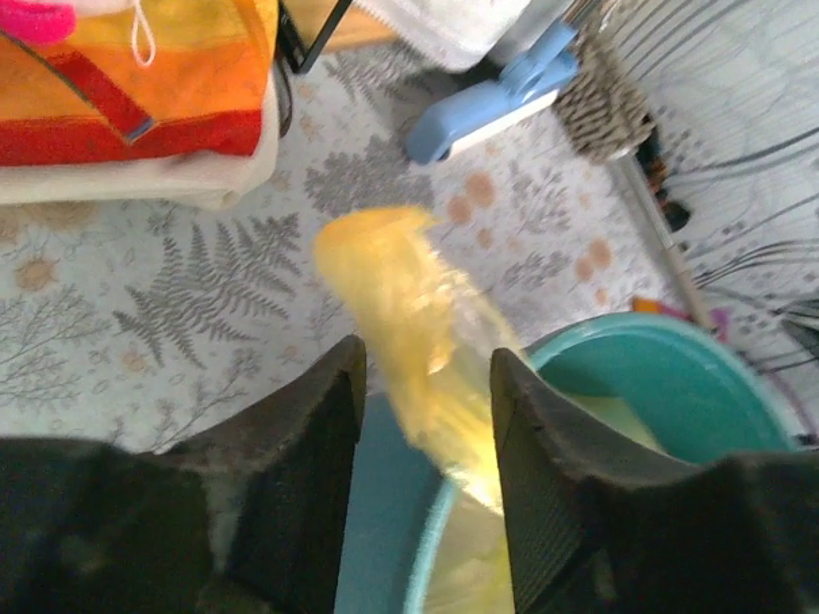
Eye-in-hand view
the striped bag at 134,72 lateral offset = Left: 19.9 cm.
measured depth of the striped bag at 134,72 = 34.1 cm.
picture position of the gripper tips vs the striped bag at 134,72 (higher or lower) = Lower.
